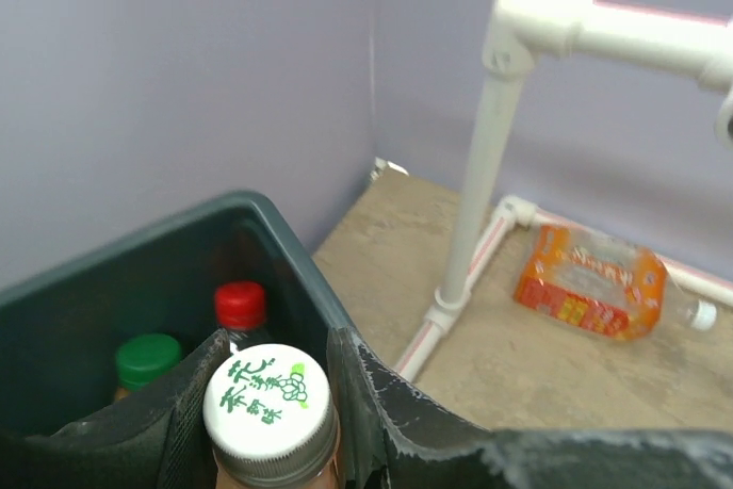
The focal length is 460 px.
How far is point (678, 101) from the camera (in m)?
0.44
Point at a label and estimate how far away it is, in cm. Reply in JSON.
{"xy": [628, 269], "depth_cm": 50.7}
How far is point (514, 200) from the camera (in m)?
0.62
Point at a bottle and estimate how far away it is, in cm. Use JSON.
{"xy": [148, 356], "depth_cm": 28.9}
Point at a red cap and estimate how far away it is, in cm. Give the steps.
Pixel: (239, 297)
Edges: (215, 307), (264, 304)
Size in the image = sqrt((264 - 215)^2 + (307 - 304)^2) = 49 px
True size ≈ 3.1 cm
Depth = focal length * true size / size in the image = 460 * 3.1 / 49 = 29.1 cm
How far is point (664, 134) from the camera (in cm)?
46.3
